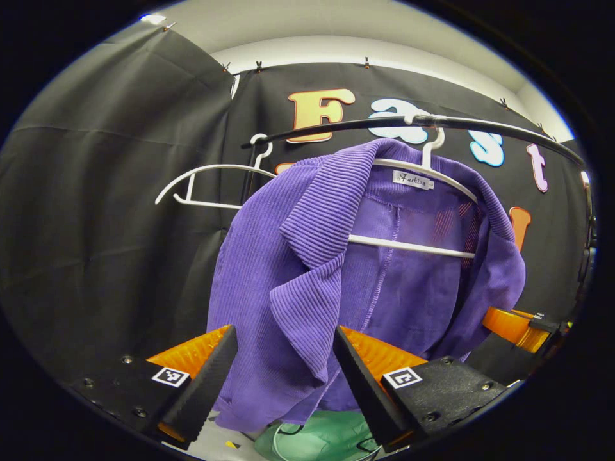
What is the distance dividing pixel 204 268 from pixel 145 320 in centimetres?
36.6

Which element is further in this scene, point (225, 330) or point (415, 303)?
point (415, 303)

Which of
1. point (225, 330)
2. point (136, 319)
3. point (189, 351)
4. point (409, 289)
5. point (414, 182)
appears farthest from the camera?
point (136, 319)

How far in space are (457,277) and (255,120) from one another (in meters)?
0.935

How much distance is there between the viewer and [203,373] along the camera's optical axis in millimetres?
66

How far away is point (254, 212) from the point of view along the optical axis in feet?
0.584

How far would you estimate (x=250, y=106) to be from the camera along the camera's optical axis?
75.0 cm

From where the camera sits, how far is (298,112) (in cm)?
68.7

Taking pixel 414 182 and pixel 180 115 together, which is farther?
pixel 180 115

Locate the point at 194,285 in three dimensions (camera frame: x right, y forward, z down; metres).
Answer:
(-0.456, 0.707, 0.256)

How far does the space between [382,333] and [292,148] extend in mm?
710

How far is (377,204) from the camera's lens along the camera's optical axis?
21.1cm

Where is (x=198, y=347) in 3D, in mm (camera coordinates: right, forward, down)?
(-64, 90, 82)

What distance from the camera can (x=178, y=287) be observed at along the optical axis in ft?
2.061

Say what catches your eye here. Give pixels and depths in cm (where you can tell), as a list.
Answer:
- black rail (457, 125)
- empty white hanger (207, 186)
- green laundry hamper (321, 435)
- purple ribbed jacket (289, 269): 17.6 cm

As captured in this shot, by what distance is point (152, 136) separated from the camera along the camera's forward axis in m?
0.435

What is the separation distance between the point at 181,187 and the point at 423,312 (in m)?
0.785

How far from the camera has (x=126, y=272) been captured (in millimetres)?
418
